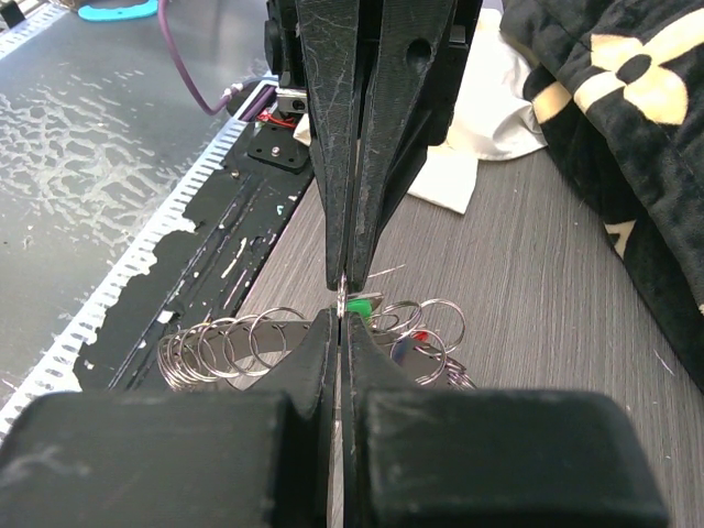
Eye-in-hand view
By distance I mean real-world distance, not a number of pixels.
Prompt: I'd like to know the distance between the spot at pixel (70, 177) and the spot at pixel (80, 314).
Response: 17.5 centimeters

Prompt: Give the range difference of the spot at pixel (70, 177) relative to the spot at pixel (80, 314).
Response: 8.4 centimeters

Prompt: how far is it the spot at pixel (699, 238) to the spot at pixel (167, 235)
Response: 45.6 centimeters

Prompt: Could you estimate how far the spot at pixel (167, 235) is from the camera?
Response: 43.0 centimeters

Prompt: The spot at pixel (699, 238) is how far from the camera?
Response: 32.0 centimeters

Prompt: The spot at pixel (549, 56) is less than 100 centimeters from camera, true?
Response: yes

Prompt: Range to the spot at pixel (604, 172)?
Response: 42.1 centimeters

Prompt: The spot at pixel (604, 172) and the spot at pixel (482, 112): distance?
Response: 14.5 centimeters

